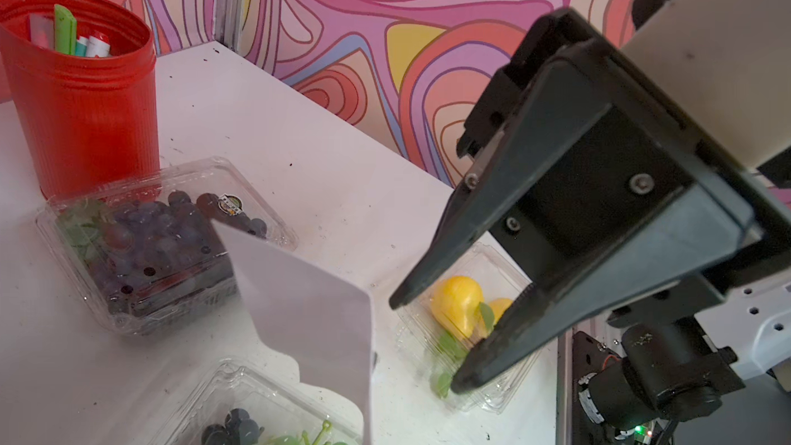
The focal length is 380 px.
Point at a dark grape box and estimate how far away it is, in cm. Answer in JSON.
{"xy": [133, 240], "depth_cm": 29.6}
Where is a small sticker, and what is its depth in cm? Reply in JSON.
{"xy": [230, 203], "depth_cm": 35.0}
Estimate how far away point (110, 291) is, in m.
0.268
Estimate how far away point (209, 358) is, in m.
0.325
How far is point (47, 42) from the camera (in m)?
0.314
